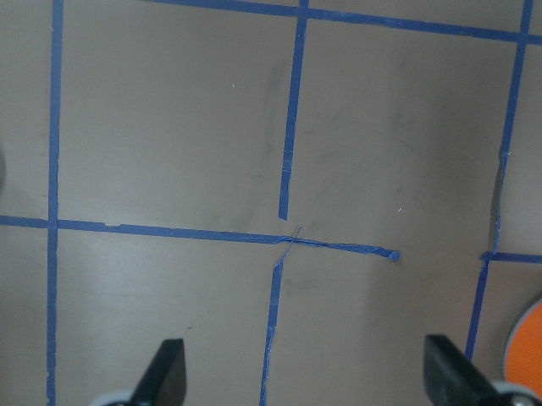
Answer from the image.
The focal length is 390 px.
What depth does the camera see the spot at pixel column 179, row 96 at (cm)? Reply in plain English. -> Along the camera's viewing axis, the spot at pixel column 179, row 96 is 40.7 centimeters out.
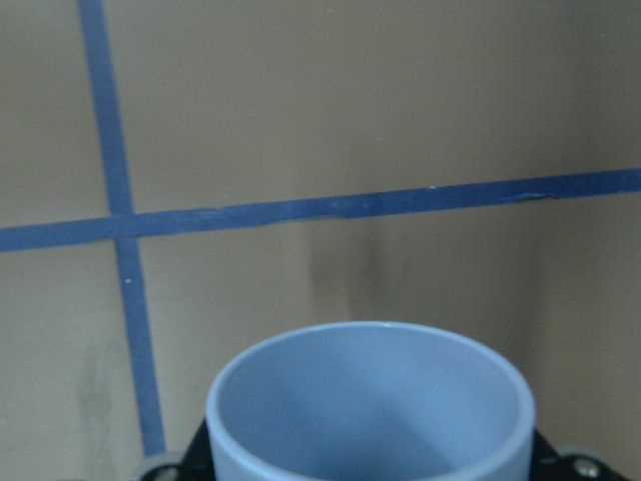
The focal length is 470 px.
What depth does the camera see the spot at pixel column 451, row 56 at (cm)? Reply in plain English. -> Along the camera's viewing axis, the spot at pixel column 451, row 56 is 19.2 centimeters out.
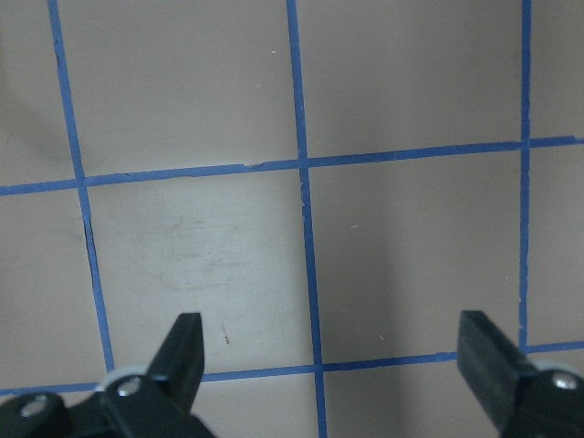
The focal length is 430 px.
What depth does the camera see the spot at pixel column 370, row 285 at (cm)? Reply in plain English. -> Along the camera's viewing axis, the spot at pixel column 370, row 285 is 48.0 centimeters out.
